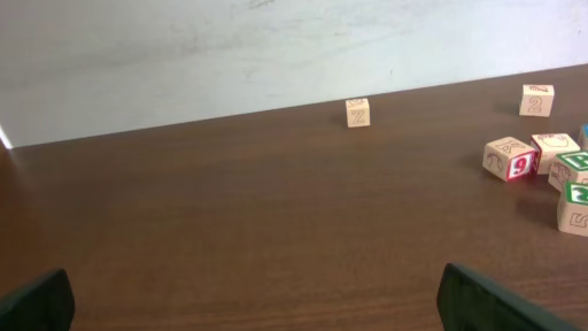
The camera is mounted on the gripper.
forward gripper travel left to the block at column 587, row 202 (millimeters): 166
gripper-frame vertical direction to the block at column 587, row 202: down
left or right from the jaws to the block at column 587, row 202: right
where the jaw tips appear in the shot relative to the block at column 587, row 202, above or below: below
